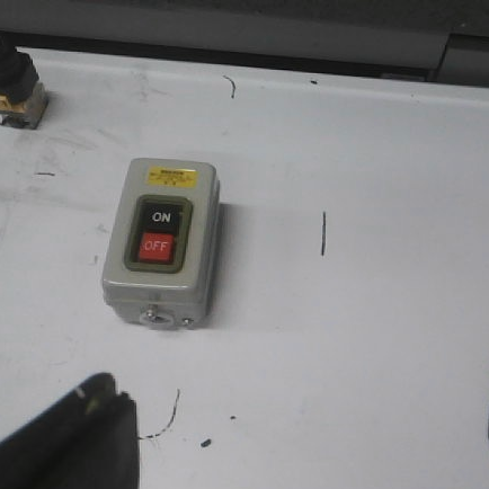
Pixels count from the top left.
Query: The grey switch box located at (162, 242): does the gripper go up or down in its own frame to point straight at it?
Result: down
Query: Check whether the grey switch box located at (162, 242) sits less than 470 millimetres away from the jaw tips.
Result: yes
